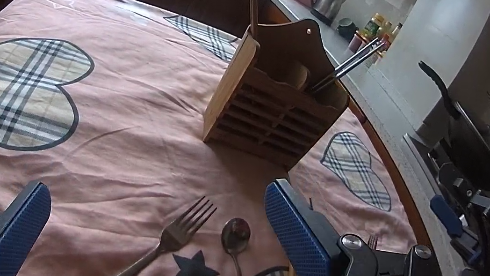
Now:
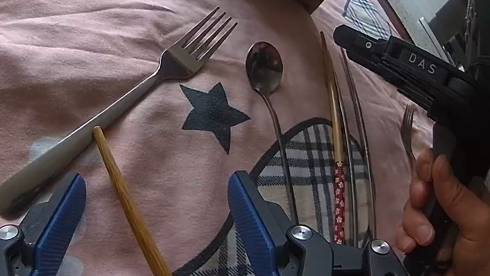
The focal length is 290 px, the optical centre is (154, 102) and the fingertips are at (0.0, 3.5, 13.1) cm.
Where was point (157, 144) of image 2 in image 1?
out of view
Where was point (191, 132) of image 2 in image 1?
out of view
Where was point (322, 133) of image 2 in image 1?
out of view
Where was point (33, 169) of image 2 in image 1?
out of view
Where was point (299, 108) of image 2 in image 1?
[261, 262]
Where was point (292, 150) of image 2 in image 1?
out of view
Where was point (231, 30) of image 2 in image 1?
[212, 213]
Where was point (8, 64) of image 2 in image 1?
[62, 239]
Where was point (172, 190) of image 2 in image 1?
out of view
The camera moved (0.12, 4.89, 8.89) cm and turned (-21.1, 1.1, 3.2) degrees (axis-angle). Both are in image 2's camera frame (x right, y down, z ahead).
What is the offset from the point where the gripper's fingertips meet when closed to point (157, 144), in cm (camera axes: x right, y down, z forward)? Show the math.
Match in image 1: out of view, so can't triangulate
Depth by eye ≈ 13.8 cm
Right of the camera = (x - centre x) * depth / focal length = (157 - 154) * 13.8 / 290 = 0.1 cm
Down from the camera = (y - centre y) * depth / focal length = (144 - 102) * 13.8 / 290 = 2.0 cm
Offset = (right, down, depth) - fingertips = (0.1, 2.0, 13.8) - (0.0, 3.5, 13.1) = (0.1, -1.5, 0.7) cm
Between the fingers? maybe
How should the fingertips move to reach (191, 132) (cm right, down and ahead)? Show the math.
Match in image 1: out of view, so can't triangulate
Depth by eye ≈ 14.8 cm
Right of the camera = (x - centre x) * depth / focal length = (191 - 154) * 14.8 / 290 = 1.9 cm
Down from the camera = (y - centre y) * depth / focal length = (132 - 102) * 14.8 / 290 = 1.5 cm
Offset = (right, down, depth) - fingertips = (1.9, 1.5, 14.8) - (0.0, 3.5, 13.1) = (1.9, -2.0, 1.7) cm
Between the fingers? no
